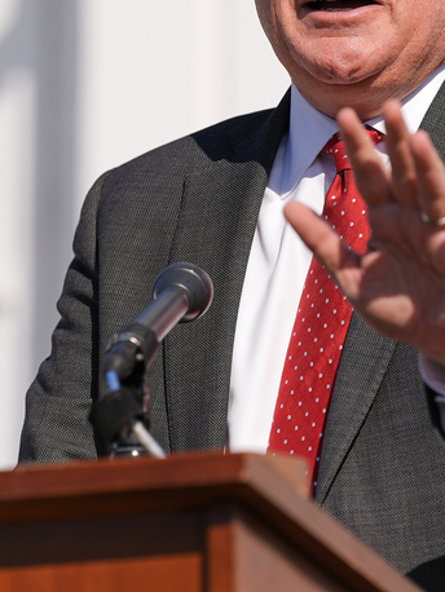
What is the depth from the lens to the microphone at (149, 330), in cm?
333.0
